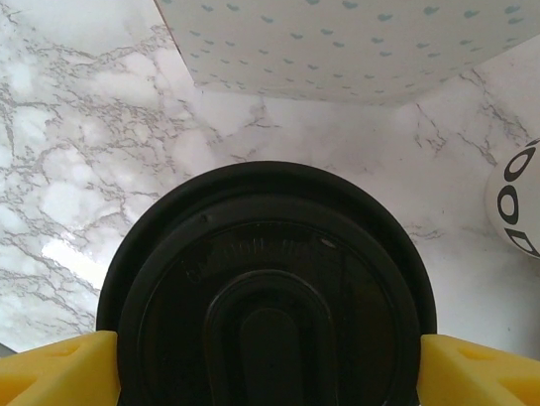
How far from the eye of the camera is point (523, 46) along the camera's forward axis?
0.214 meters

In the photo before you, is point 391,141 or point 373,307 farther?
point 391,141

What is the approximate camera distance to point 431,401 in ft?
0.283

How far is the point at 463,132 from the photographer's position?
0.214m

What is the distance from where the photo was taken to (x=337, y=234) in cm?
9.0

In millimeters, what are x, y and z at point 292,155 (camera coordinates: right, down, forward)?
(12, -26, 210)

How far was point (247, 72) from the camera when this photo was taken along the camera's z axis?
167 mm

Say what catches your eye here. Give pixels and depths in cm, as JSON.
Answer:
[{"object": "takeout coffee", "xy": [267, 259], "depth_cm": 9.0}, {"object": "smooth marble bench", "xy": [39, 160], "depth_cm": 20.5}]

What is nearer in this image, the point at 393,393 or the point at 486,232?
the point at 393,393

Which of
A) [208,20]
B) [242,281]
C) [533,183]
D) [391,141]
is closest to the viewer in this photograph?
[242,281]

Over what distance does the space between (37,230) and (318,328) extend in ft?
0.588

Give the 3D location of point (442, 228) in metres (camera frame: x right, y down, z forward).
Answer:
(0.095, 0.014, 0.215)

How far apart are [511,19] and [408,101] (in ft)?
0.374

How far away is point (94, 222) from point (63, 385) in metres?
0.151

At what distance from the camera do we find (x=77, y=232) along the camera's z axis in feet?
0.678

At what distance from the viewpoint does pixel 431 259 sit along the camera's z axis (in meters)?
0.215

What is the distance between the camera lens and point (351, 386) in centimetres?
9.1

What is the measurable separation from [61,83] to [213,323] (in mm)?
176
